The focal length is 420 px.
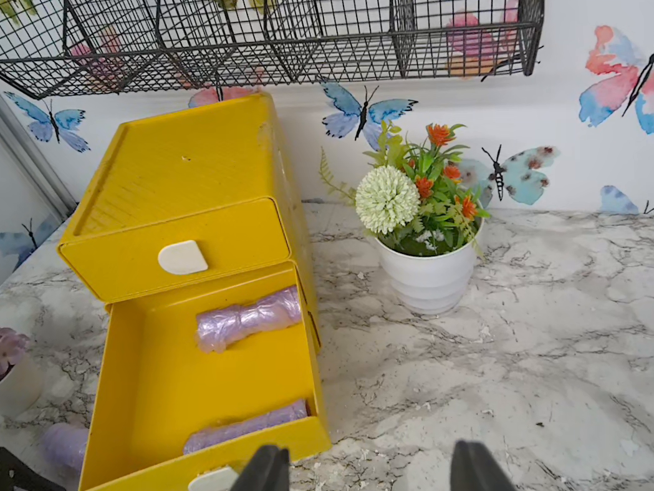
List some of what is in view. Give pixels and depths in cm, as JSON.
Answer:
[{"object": "pulled-out drawer", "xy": [145, 484], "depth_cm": 32.9}]

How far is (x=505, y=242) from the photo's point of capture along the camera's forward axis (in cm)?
57.3

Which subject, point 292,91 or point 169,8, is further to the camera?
point 292,91

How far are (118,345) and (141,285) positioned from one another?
63 mm

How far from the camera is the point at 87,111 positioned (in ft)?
2.318

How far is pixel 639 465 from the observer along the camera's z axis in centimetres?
36.3

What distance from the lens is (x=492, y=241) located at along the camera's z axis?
0.580 meters

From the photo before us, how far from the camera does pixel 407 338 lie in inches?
19.77

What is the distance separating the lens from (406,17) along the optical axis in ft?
1.501

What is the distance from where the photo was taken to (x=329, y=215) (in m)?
0.689

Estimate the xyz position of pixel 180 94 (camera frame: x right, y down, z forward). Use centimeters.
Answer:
(-21.7, -21.3, 64.4)

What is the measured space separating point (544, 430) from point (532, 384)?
45 millimetres

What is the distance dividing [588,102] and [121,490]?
591mm

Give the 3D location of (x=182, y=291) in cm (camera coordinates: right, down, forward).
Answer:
(-15.4, 4.5, 46.9)

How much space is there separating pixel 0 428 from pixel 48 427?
0.061 metres

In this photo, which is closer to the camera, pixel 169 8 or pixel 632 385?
pixel 632 385

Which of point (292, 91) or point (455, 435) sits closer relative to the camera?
point (455, 435)

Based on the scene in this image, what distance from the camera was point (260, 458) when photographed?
0.091m
